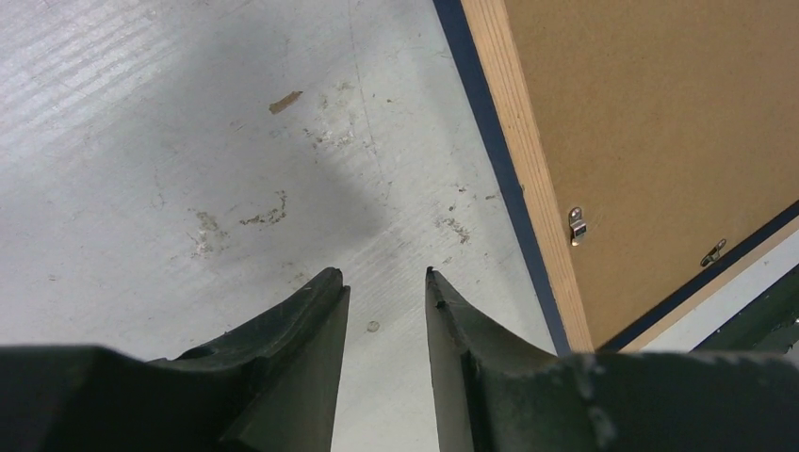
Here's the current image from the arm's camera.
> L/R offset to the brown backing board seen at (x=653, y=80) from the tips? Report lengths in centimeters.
right: 12.4 centimeters
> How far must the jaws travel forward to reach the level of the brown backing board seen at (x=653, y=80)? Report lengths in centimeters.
9.4 centimeters
